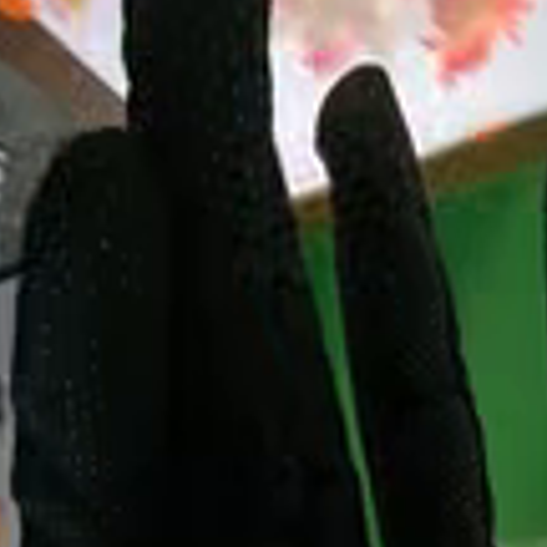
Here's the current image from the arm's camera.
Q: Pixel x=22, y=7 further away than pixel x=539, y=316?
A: No
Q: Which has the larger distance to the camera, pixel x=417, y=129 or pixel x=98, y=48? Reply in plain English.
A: In this photo, of pixel x=417, y=129 and pixel x=98, y=48, the more distant one is pixel x=417, y=129.
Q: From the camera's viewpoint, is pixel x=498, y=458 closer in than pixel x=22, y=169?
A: Yes
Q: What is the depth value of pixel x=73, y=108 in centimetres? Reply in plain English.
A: As far as I can tell, pixel x=73, y=108 is 28.9 cm from the camera.
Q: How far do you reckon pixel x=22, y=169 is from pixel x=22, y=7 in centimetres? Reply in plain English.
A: The Euclidean distance from pixel x=22, y=169 to pixel x=22, y=7 measures 237.2 cm.
